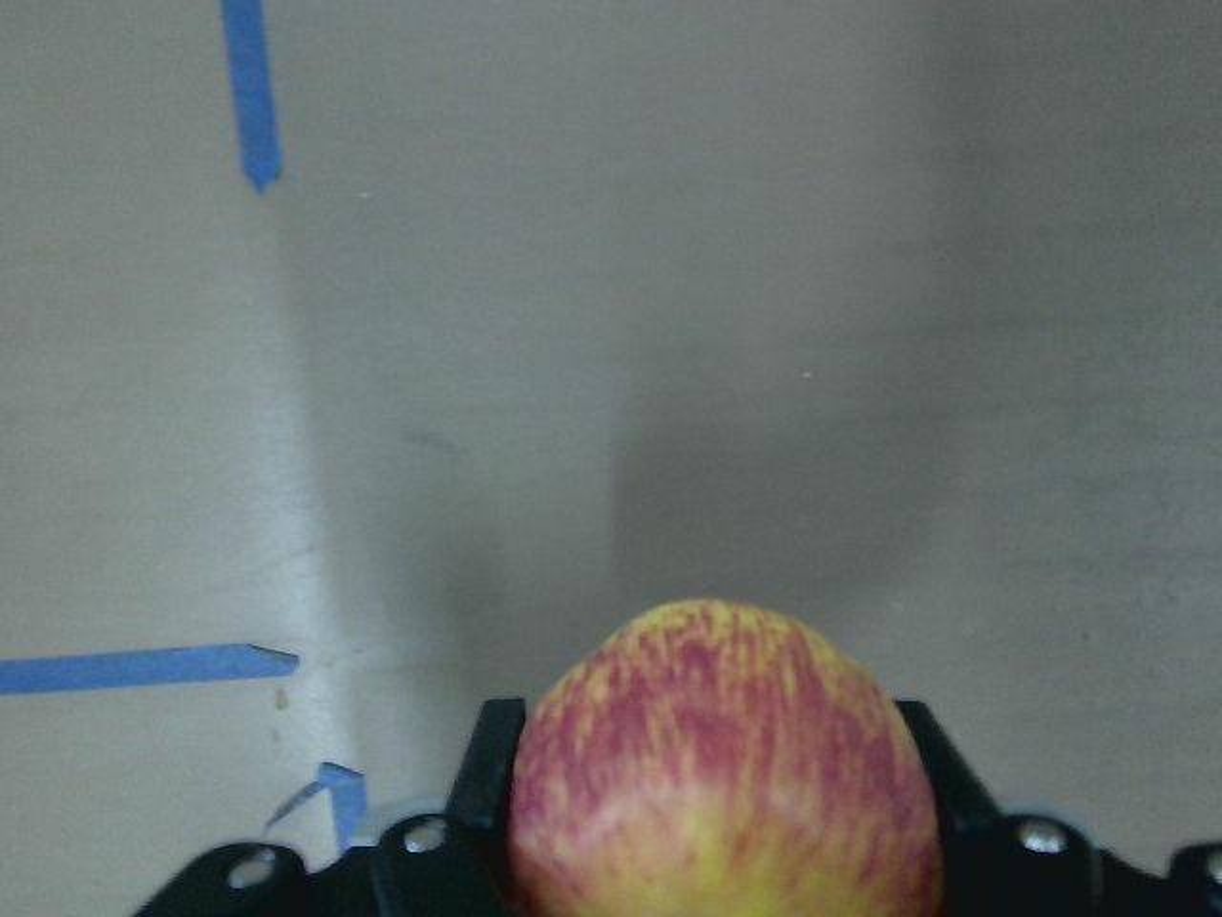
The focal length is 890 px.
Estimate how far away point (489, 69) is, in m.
0.206
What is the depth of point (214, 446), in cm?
22.7
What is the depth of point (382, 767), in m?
0.243
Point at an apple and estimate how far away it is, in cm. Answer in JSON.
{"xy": [718, 765], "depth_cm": 11.0}
